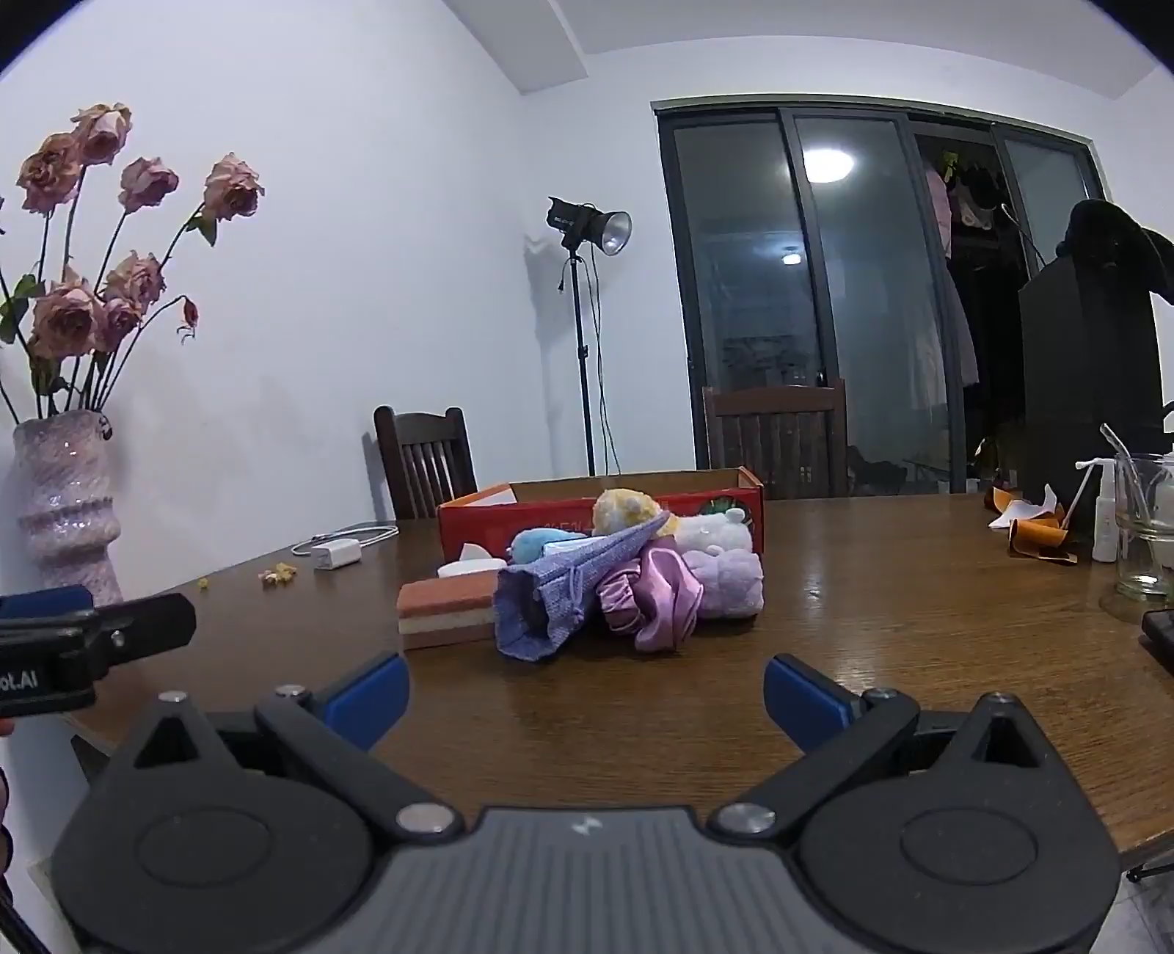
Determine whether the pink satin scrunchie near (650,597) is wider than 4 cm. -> yes
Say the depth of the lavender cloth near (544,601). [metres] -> Maybe 0.303 m.
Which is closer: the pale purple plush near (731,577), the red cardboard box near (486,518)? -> Pretty sure it's the pale purple plush.
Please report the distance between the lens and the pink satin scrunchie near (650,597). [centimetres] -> Looks like 32.1 cm.
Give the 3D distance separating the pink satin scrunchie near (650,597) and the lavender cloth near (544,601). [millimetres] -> My estimate is 64 mm.
